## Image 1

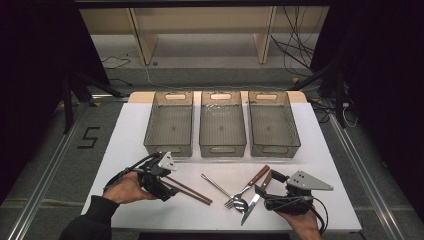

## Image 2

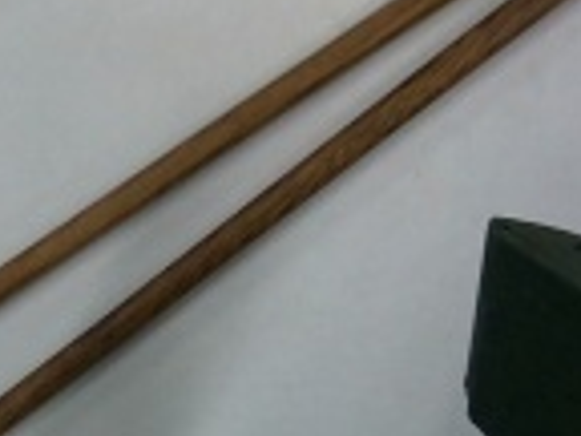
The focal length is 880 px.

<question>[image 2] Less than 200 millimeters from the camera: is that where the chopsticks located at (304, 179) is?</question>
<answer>yep</answer>
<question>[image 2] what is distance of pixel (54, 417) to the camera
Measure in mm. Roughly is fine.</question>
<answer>approximately 152 millimeters</answer>
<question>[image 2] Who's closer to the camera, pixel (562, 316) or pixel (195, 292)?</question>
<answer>pixel (562, 316)</answer>
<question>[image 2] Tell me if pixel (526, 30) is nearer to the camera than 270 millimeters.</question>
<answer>yep</answer>
